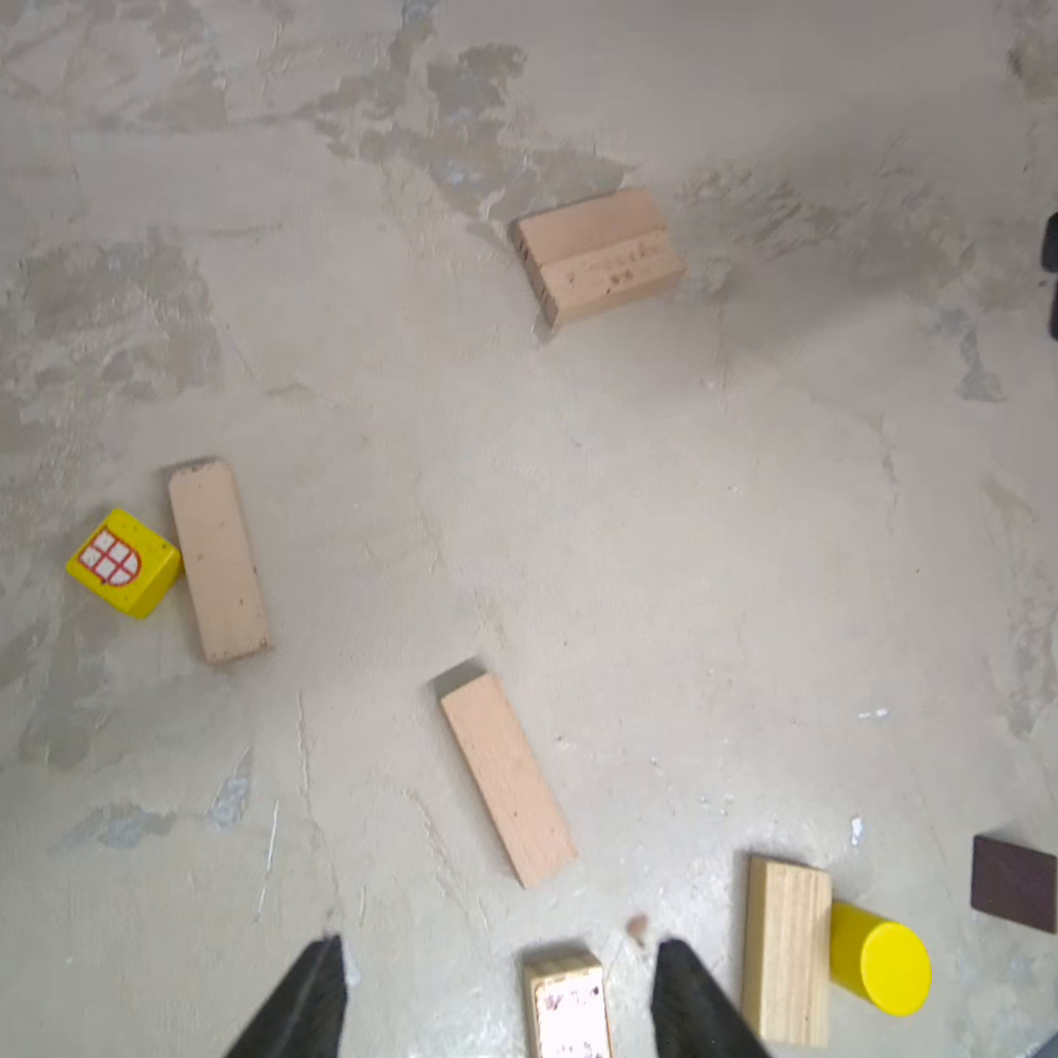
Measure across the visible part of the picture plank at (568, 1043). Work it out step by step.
Physical size ≈ 3.0 cm
Opposite edges: (529, 1048), (611, 1038)
Size in pixels = √((611 − 529)² + (1048 − 1038)²) = 83 px
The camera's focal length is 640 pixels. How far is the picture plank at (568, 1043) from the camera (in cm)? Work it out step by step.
Distance from the camera = focal length × physical size / size in pixels = 640 × 3.0 / 83 = 23.1 cm
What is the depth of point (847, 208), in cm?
37.0
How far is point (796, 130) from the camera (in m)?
0.378
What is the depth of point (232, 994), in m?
0.232
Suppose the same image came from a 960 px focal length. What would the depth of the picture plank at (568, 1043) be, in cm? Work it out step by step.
Distance from the camera = focal length × physical size / size in pixels = 960 × 3.0 / 83 = 34.7 cm
